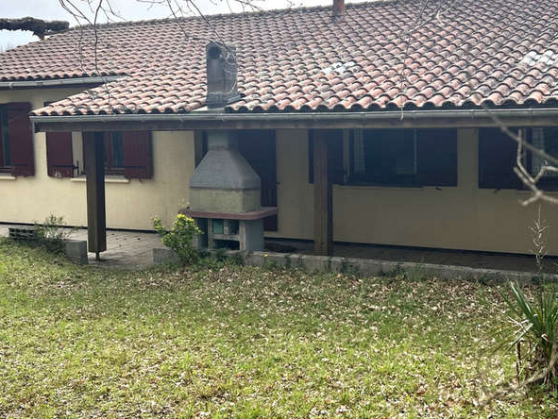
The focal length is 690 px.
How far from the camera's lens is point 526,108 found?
7734mm

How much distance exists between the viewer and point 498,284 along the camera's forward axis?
865 cm

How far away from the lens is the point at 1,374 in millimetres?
6219

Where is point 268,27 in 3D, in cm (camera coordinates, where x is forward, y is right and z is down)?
(1443, -22, -384)

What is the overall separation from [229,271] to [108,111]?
3.05m

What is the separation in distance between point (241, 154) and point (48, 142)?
478 centimetres

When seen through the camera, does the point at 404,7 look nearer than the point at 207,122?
No

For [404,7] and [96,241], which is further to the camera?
[404,7]

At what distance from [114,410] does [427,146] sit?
21.9ft

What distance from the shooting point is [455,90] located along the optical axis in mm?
8615

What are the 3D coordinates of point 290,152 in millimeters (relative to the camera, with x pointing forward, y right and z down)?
(11723, 198, -977)

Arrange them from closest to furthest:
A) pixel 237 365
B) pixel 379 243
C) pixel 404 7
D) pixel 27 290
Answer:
pixel 237 365
pixel 27 290
pixel 379 243
pixel 404 7

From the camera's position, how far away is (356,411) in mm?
5088

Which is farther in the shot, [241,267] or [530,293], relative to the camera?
[241,267]

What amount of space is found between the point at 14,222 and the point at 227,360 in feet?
32.2

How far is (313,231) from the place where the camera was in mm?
10924

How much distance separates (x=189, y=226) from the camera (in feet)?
34.0

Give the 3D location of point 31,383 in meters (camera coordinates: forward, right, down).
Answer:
(5.96, -2.07, 1.46)

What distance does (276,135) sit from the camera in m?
11.8

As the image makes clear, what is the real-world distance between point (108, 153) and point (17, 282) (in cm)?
454

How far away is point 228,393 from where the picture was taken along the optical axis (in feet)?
18.2

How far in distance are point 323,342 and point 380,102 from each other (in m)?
3.37

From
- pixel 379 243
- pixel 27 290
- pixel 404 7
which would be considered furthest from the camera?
pixel 404 7
